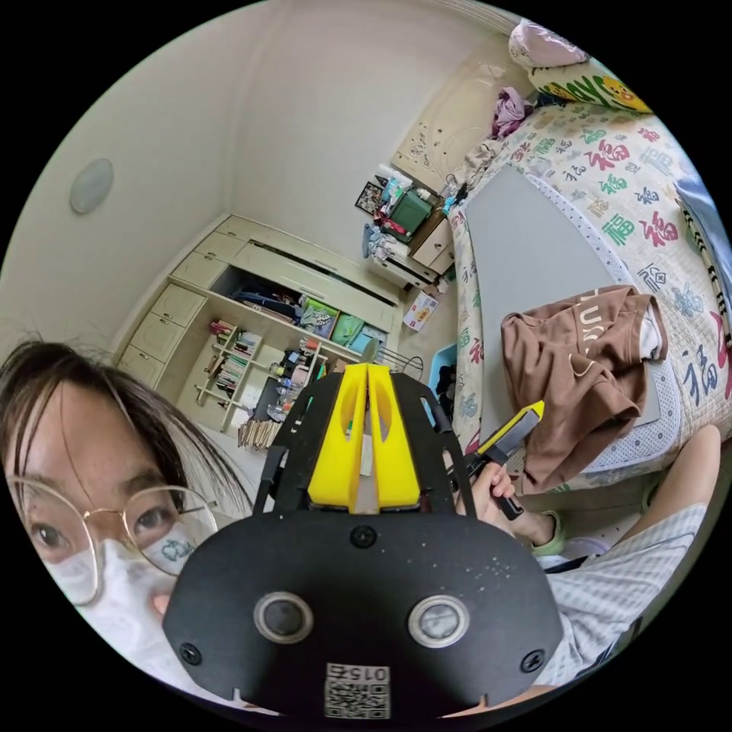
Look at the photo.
I'm wondering how far the surface at (298, 211) is from the surface at (431, 494). In meters, please.
Answer:
3.38
depth from camera for the surface at (431, 494)
In meters, please.
Answer:
0.06
What's the range from the camera to the surface at (183, 343), in meters?
Answer:
1.93
So which is further, the surface at (322, 238) or the surface at (364, 256)?
Answer:
surface at (322, 238)
How long would a straight line from the surface at (322, 238) to the surface at (183, 343) be, in meters?
Answer:
2.33
What's nearer the camera in this picture, the surface at (438, 268) or the surface at (214, 332)?
Answer:
surface at (438, 268)
